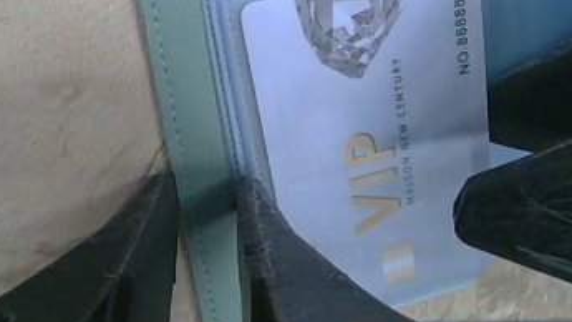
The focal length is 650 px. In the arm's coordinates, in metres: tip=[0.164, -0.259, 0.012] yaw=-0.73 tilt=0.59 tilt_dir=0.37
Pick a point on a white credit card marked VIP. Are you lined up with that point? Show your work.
White credit card marked VIP: at (367, 62)
Where the gripper would land: (200, 183)
Error right in the image ≈ 0.038 m
Error up in the image ≈ 0.028 m
Image right, in the arm's axes = (cos(yaw), sin(yaw)) = (cos(-0.73), sin(-0.73)) = (0.745, -0.667)
Image up, in the arm's axes = (-sin(yaw), cos(yaw)) = (0.667, 0.745)
Move = error right * image right + error up * image up = 0.038 * (0.745, -0.667) + 0.028 * (0.667, 0.745) = (0.047, -0.004) m
New position = tip + move = (0.164, -0.259) + (0.047, -0.004) = (0.211, -0.263) m
Length of the move = sqrt(0.047^2 + (-0.004)^2) = 0.047 m
Lined up (within 0.02 m)? 0.047 >= 0.02, so no
